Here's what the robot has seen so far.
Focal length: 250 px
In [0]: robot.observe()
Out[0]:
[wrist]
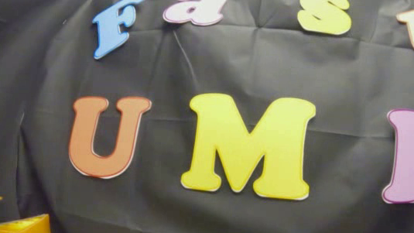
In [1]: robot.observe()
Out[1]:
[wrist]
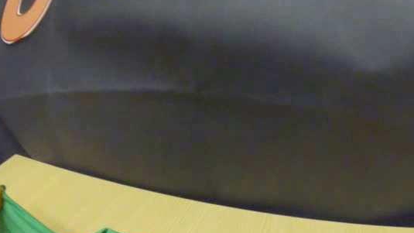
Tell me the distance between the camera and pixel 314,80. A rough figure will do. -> 242 mm
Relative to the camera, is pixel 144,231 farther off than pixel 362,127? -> yes
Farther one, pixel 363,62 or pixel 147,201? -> pixel 147,201
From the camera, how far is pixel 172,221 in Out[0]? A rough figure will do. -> 637 mm
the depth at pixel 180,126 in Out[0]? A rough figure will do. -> 716 mm
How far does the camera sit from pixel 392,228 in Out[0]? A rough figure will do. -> 475 mm
